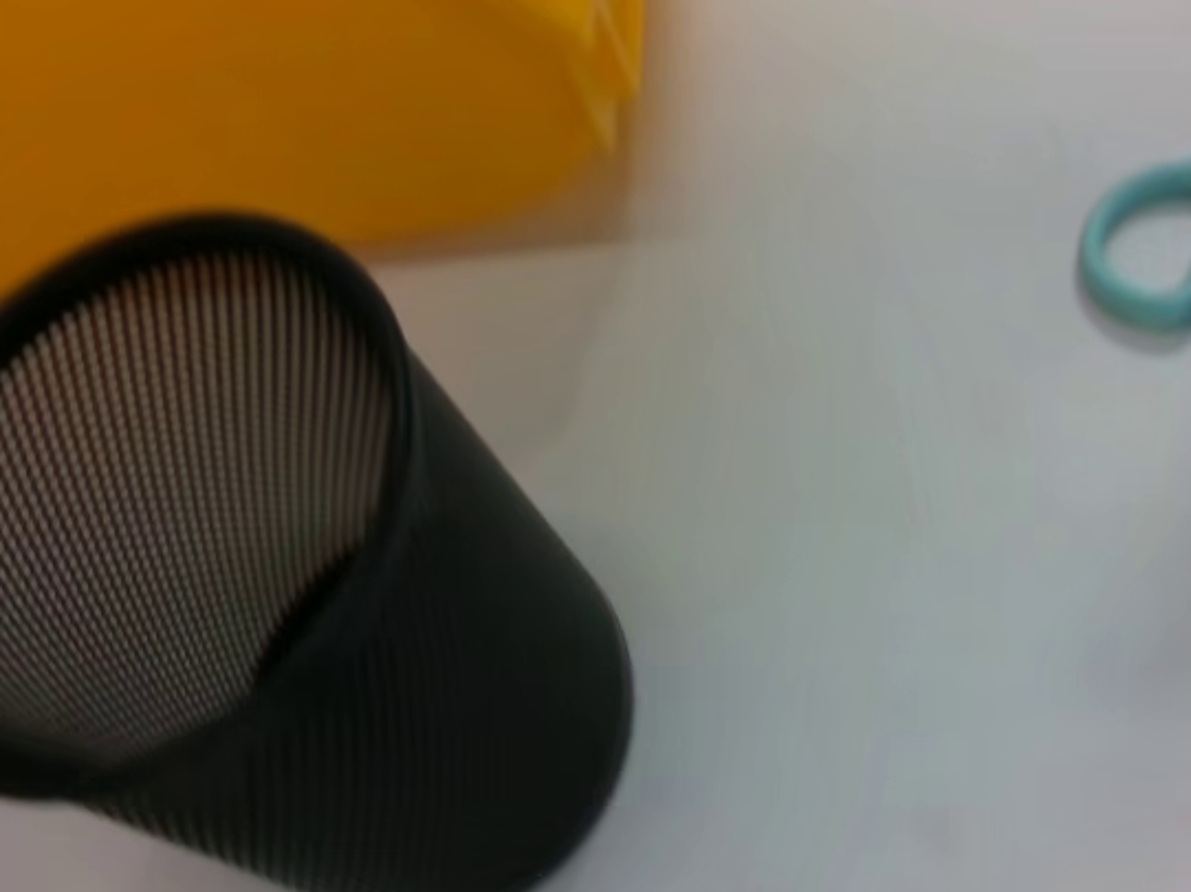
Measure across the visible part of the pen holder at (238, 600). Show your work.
Physical size ≈ 7.9 cm
Opposite edges: (182, 844), (369, 280)
Size in pixels = sqrt((369 - 182)^2 + (844 - 280)^2) = 594 px
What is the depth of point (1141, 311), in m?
0.252
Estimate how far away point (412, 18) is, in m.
0.248
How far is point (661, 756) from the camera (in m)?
0.245
